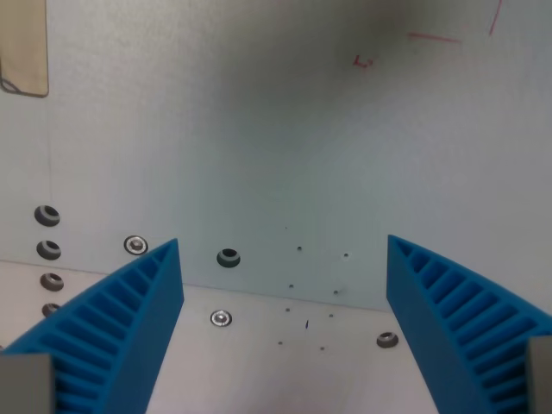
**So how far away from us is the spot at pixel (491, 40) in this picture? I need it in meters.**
0.329 m

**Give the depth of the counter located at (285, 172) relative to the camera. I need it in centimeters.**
37.4 cm

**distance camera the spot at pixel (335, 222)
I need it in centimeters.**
39.6 cm

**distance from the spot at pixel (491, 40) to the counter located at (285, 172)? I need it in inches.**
6.2 in

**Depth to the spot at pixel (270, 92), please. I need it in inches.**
13.5 in

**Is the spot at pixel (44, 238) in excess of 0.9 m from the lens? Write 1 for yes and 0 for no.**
0

